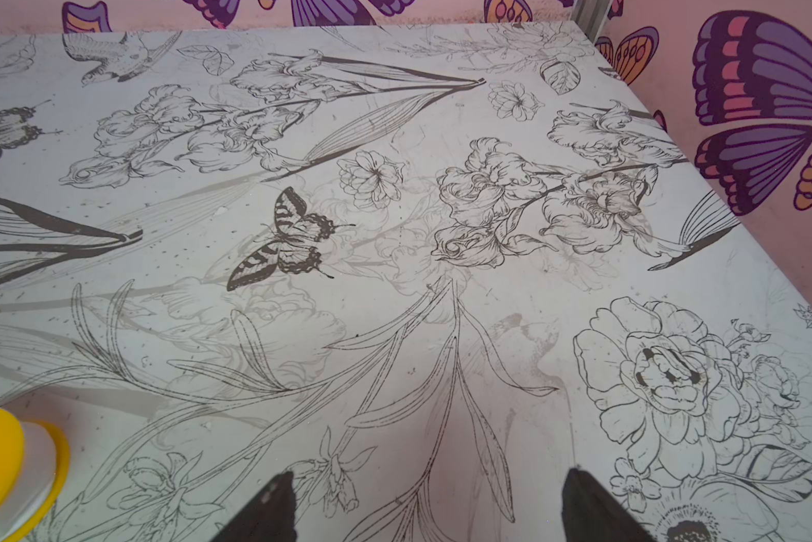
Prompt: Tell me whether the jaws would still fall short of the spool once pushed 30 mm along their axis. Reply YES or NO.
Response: YES

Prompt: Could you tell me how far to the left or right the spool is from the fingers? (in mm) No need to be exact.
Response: 178 mm left

